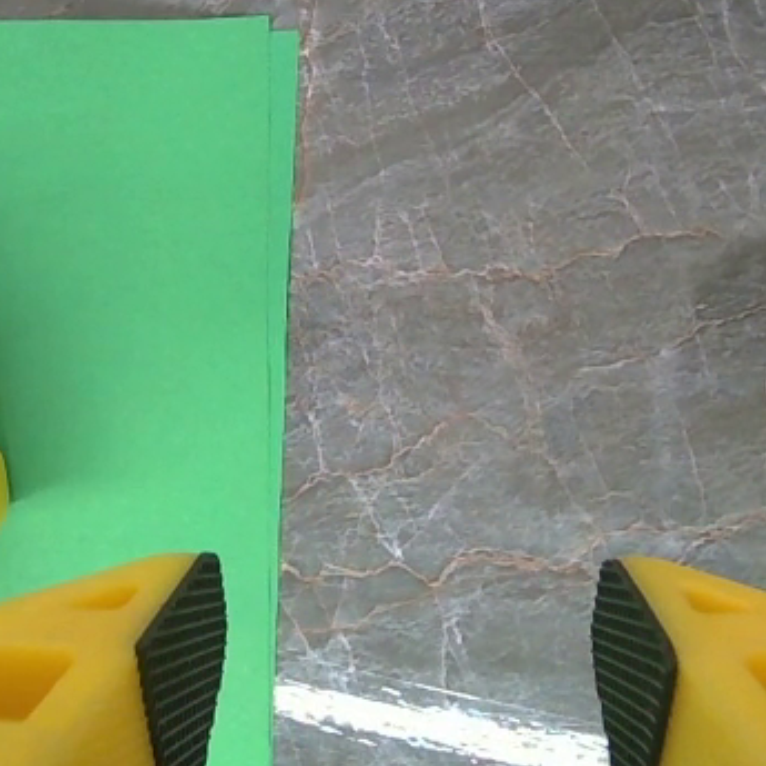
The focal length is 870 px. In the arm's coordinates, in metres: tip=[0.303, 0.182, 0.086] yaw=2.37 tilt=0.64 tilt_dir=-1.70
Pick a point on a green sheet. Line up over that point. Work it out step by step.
Green sheet: pixel (109, 160)
Where the gripper would land: (568, 475)
Error right in the picture ≈ -0.105 m
Error up in the picture ≈ 0.065 m
Picture right, in the arm's axes = (cos(yaw), sin(yaw)) = (cos(2.37), sin(2.37)) = (-0.717, 0.697)
Picture up, in the arm's axes = (-sin(yaw), cos(yaw)) = (-0.697, -0.717)
Move = error right * picture right + error up * picture up = -0.105 * (-0.717, 0.697) + 0.065 * (-0.697, -0.717) = (0.030, -0.120) m
Goal = tip + move = (0.303, 0.182) + (0.030, -0.120) = (0.333, 0.062) m
Distance to move = sqrt(0.030^2 + (-0.120)^2) = 0.124 m
Already lined up (within 0.02 m)? 0.124 >= 0.02, so no
